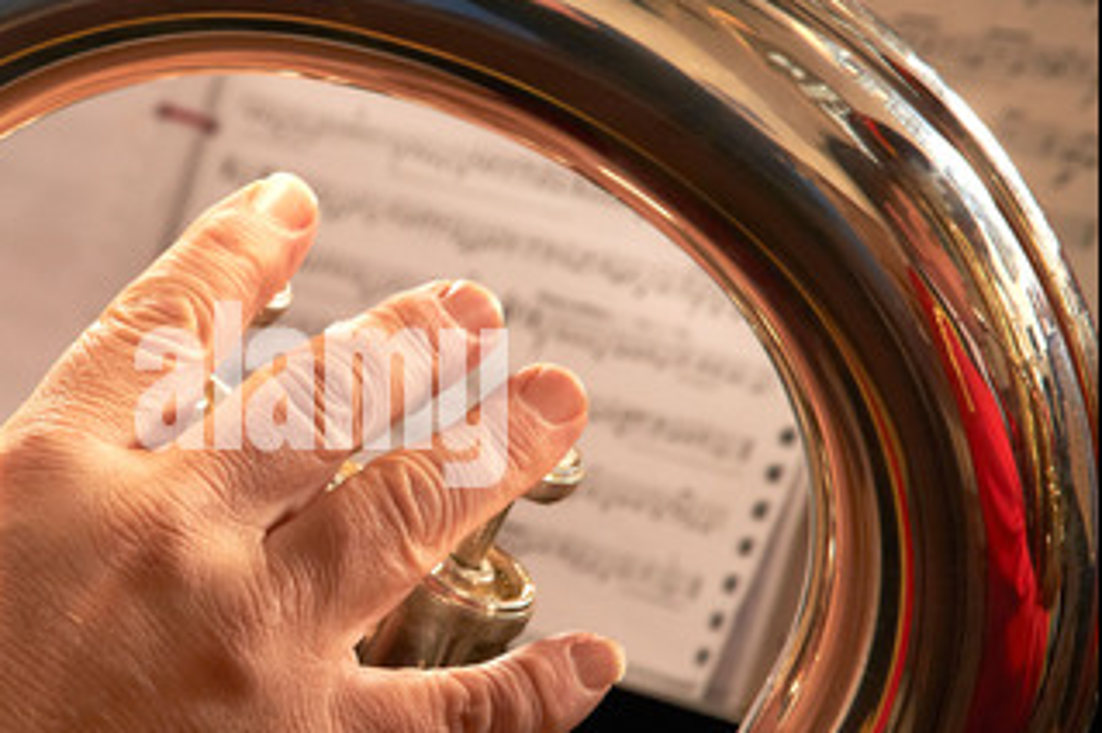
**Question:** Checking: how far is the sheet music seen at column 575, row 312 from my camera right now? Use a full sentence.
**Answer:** The distance between the lens and the sheet music seen at column 575, row 312 is 67.4 centimetres.

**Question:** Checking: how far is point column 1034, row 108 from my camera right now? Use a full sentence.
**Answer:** The distance between the lens and point column 1034, row 108 is 68.7 centimetres.

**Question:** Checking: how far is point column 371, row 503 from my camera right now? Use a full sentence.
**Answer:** The distance between the lens and point column 371, row 503 is 21.1 centimetres.

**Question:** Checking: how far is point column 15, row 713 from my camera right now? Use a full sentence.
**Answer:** The distance between the lens and point column 15, row 713 is 20.4 centimetres.

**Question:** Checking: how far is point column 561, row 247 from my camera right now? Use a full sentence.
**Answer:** The distance between the lens and point column 561, row 247 is 67.8 centimetres.

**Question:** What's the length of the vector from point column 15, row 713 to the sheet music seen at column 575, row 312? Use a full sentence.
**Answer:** The direct distance between point column 15, row 713 and the sheet music seen at column 575, row 312 works out to 48.3 centimetres.

